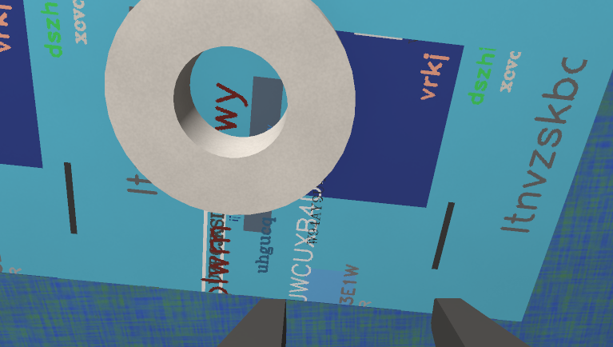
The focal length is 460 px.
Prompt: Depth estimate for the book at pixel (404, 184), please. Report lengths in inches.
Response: Approx. 6.3 in.

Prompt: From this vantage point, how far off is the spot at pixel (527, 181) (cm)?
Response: Approx. 15.8 cm.

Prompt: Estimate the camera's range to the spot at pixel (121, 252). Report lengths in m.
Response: Approx. 0.171 m.

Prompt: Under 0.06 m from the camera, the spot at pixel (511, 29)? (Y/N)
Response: N.

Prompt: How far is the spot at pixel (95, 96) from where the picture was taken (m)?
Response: Approx. 0.148 m.

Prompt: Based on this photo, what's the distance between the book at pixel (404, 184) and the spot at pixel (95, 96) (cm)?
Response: Approx. 10.6 cm.

